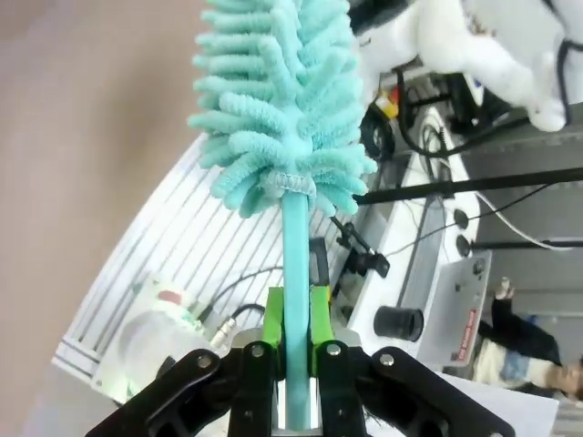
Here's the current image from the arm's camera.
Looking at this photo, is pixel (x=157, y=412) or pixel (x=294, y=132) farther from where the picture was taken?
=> pixel (x=294, y=132)
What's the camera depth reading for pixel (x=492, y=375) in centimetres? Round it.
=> 128 cm
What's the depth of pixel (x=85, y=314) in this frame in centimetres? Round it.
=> 45 cm
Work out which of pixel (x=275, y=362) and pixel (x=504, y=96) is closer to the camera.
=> pixel (x=275, y=362)
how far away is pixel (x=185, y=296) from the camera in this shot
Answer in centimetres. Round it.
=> 57 cm
